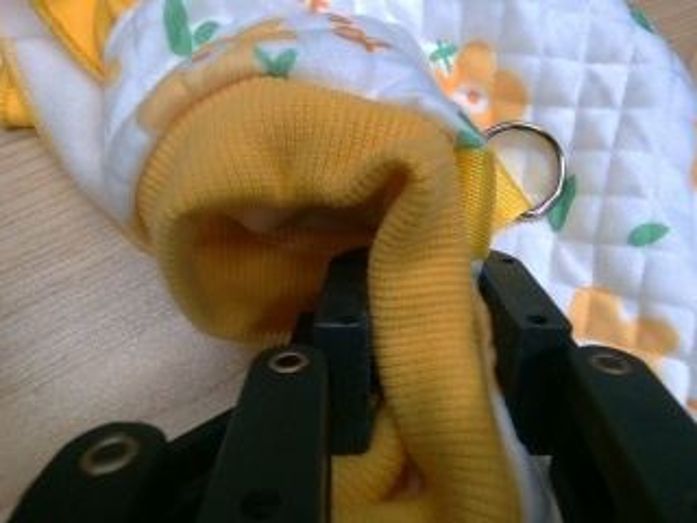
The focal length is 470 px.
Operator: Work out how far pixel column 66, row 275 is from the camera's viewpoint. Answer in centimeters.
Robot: 11.2 cm
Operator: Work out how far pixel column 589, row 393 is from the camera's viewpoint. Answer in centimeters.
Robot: 6.2 cm
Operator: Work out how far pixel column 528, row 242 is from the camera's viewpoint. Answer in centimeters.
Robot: 11.6 cm
